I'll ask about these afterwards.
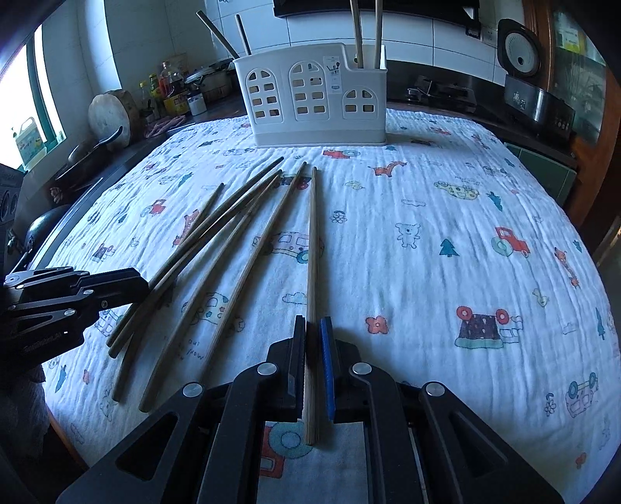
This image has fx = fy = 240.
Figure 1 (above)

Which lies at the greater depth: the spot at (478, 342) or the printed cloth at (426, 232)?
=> the printed cloth at (426, 232)
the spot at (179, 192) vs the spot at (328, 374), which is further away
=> the spot at (179, 192)
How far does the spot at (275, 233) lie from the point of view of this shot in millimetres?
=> 183 millimetres
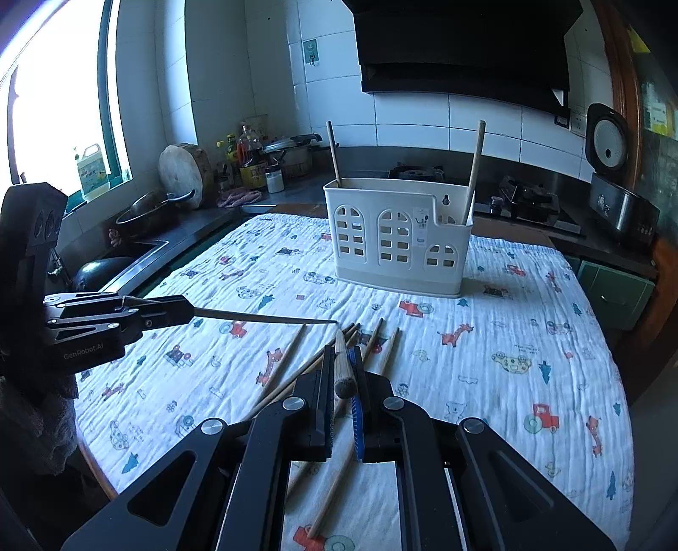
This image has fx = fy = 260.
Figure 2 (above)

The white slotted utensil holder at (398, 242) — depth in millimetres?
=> 321 millimetres
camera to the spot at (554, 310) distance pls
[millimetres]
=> 288 millimetres
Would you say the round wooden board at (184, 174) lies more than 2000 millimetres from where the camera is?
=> nope
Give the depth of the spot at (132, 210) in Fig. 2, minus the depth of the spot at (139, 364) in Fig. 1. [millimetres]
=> 627 millimetres
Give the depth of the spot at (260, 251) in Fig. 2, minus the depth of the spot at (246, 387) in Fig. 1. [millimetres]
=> 443 millimetres
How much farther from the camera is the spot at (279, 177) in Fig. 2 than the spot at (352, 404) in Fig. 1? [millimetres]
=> 861 millimetres
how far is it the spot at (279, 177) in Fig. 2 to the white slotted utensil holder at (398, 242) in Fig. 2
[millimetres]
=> 769 millimetres
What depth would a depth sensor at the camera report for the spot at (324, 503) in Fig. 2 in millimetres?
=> 151 millimetres
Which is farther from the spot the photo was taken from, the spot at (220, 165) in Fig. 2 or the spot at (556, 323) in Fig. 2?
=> the spot at (220, 165) in Fig. 2
